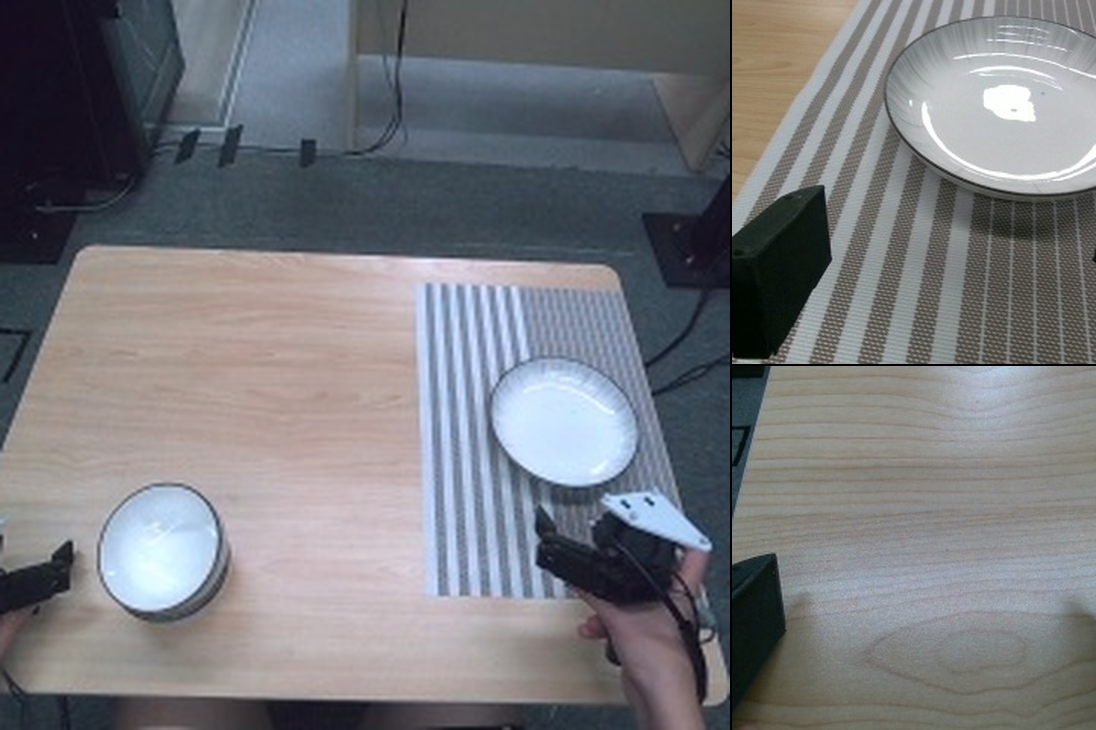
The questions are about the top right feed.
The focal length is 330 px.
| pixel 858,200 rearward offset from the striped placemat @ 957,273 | 3.3 cm. |
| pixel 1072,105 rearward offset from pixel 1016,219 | 4.5 cm. |
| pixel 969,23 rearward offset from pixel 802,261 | 19.0 cm. |
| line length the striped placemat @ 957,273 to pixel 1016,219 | 5.0 cm. |
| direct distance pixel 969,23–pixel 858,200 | 17.5 cm. |
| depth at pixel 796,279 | 7.7 cm. |
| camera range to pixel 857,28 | 33.6 cm. |
